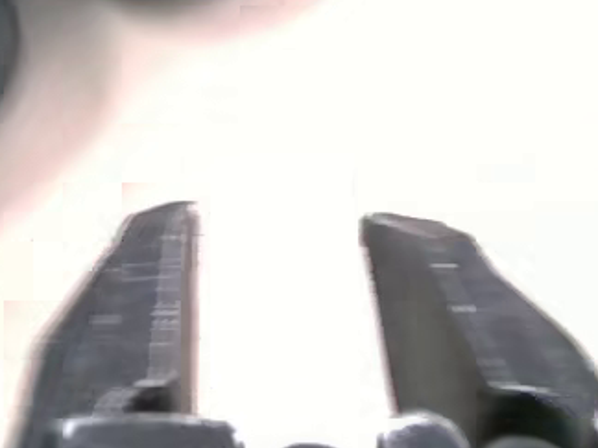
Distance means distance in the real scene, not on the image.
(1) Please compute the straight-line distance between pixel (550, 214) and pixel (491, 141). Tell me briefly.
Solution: Estimated: 0.020 metres.
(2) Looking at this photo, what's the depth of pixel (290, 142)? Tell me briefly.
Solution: Estimated at 0.158 metres.
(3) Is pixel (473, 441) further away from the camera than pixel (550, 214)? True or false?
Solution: False
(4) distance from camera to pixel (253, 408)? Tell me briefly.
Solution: That's 0.143 metres.
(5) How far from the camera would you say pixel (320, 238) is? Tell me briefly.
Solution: Around 0.153 metres.
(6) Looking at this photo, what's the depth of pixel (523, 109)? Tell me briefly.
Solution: Looks like 0.165 metres.
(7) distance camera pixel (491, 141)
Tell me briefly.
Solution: Estimated at 0.163 metres.
